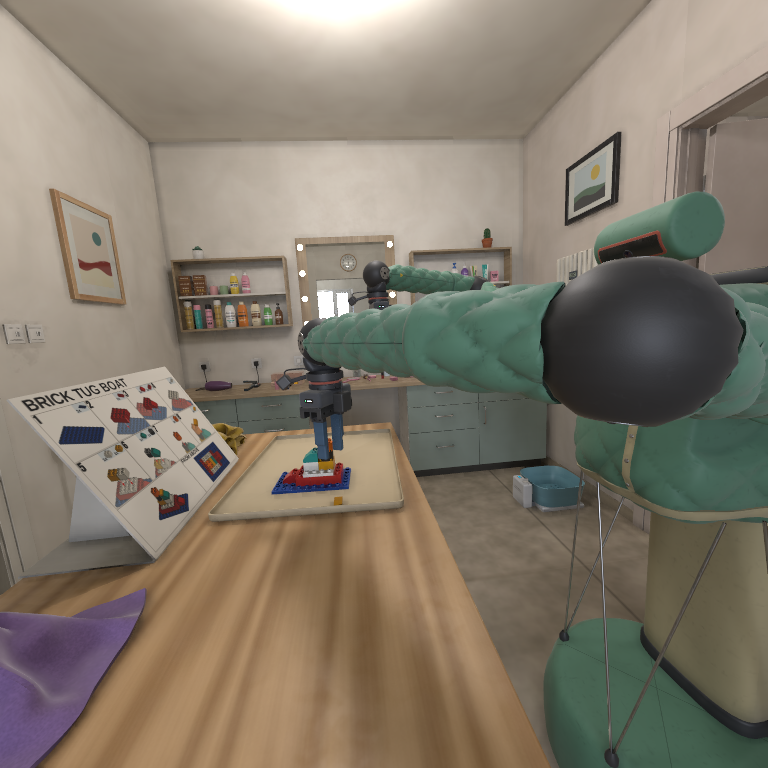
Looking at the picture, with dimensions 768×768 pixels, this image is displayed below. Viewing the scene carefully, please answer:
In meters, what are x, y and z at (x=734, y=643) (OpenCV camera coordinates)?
(0.794, 0.588, 0.797)

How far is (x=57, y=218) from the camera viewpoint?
5.620 feet

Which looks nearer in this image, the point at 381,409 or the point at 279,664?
the point at 279,664

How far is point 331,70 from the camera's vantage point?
2.008m

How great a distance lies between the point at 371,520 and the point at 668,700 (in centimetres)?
97.0

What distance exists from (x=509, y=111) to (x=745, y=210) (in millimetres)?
1655

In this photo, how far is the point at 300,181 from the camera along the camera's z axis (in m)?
2.775

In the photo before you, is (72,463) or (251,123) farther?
(251,123)

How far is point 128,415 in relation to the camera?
66.6 cm

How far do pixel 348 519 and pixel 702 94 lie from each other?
2.168m

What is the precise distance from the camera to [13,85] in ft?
5.062

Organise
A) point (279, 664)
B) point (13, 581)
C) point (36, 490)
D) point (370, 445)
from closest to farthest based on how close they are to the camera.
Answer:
point (279, 664)
point (370, 445)
point (13, 581)
point (36, 490)

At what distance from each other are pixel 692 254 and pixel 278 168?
290.5 cm

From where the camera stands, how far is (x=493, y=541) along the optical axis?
6.312 feet

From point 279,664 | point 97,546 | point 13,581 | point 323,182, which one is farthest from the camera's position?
point 323,182

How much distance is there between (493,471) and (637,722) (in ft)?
6.521

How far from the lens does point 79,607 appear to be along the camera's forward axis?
45.2 cm

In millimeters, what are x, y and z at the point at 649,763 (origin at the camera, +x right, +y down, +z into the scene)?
(580, 830, 769)

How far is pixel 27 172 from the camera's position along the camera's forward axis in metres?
1.581

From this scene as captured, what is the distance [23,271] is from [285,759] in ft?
6.863

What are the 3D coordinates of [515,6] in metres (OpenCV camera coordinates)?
(0.623, -1.787, 1.665)

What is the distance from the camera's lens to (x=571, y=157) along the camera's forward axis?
91.52 inches
